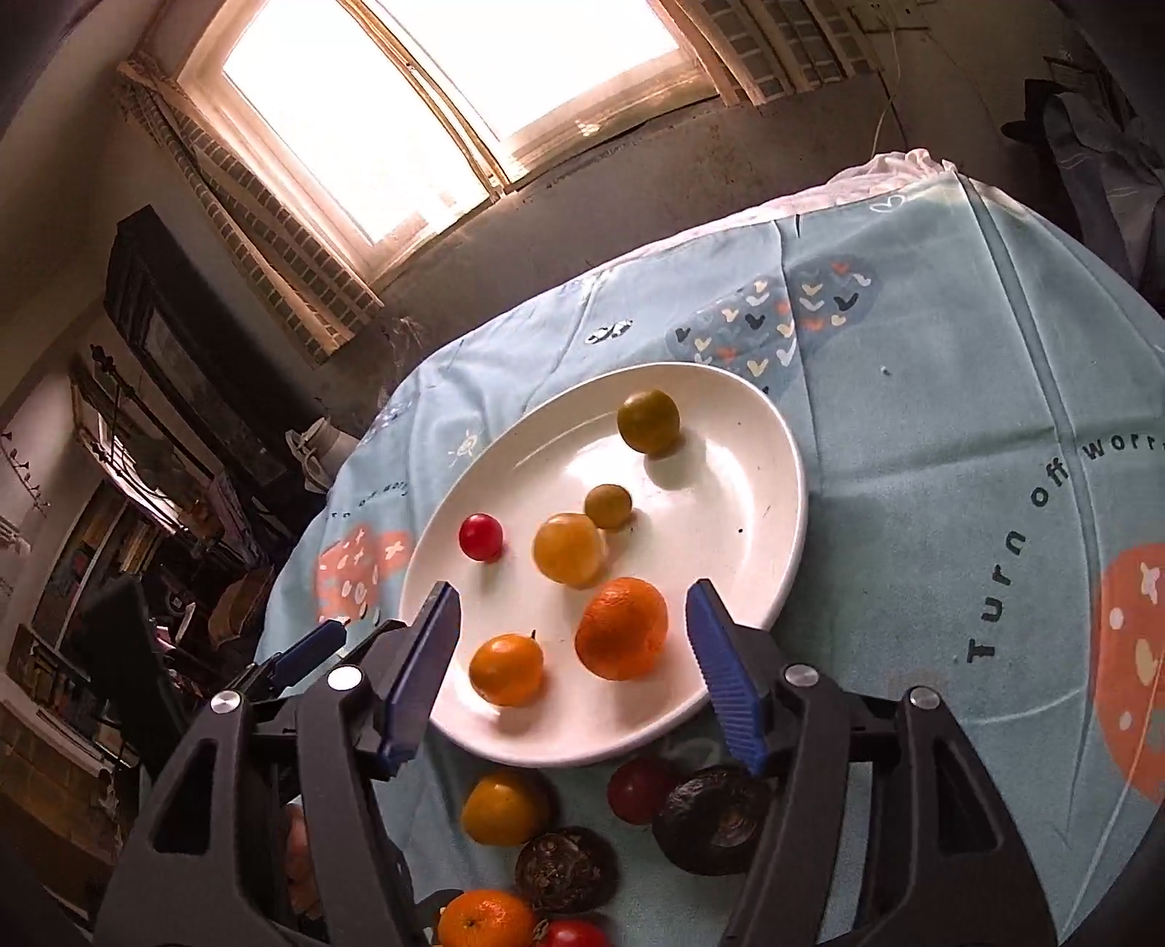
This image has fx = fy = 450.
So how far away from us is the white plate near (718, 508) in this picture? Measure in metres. Somewhere near 0.224 m.
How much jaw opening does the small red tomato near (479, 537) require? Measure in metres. I'd put it at 0.030 m.
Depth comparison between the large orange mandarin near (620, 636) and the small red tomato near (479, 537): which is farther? That's the small red tomato.
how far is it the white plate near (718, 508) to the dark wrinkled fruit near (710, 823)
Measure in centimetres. My estimate is 15.3 cm.
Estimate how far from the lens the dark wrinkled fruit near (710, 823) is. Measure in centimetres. The dark wrinkled fruit near (710, 823) sits about 11.1 cm away.
